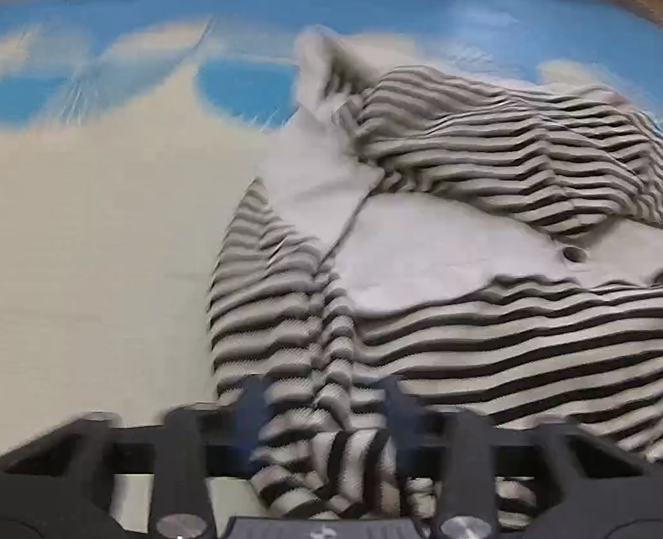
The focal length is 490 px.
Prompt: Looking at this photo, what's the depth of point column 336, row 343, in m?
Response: 0.274 metres.

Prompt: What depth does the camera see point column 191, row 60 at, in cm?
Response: I'd say 56.0 centimetres.

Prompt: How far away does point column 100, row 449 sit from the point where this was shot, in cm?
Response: That's 7.7 centimetres.

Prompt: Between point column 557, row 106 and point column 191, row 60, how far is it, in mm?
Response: About 441 millimetres.

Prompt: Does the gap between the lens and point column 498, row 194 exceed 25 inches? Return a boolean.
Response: False

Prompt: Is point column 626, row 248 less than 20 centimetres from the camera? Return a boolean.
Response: False

